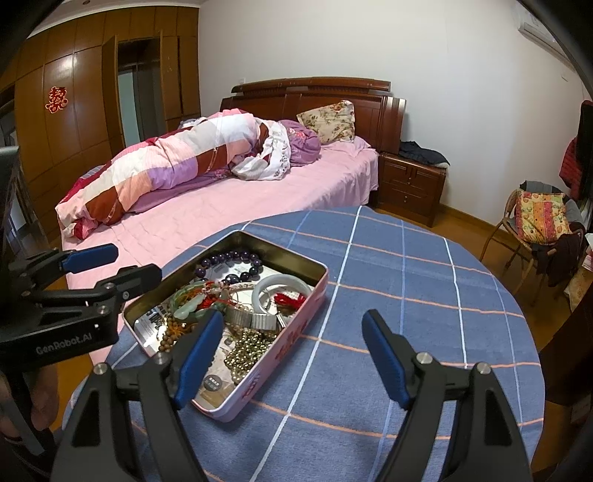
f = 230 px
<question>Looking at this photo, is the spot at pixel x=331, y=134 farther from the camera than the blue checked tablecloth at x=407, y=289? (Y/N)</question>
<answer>Y</answer>
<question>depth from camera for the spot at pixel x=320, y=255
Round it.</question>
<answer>around 13 in</answer>
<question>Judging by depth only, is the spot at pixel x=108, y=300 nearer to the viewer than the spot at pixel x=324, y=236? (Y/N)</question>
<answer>Y</answer>
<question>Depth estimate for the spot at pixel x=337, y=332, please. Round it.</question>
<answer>around 9 in</answer>
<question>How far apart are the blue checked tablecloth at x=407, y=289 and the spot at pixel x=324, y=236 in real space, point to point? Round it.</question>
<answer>around 6 in</answer>
